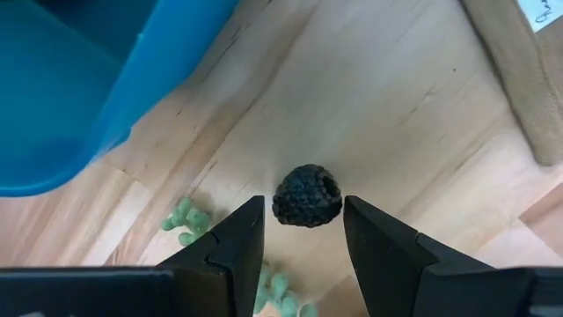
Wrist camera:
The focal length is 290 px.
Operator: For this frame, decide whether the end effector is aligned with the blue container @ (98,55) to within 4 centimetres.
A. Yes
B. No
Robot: B
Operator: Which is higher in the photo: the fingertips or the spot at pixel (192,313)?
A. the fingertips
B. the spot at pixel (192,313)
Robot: A
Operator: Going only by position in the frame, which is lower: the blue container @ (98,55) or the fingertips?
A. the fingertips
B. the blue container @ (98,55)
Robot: A
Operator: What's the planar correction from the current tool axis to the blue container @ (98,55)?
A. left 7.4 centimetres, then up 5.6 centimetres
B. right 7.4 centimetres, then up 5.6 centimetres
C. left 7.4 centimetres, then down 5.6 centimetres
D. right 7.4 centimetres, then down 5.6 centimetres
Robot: A
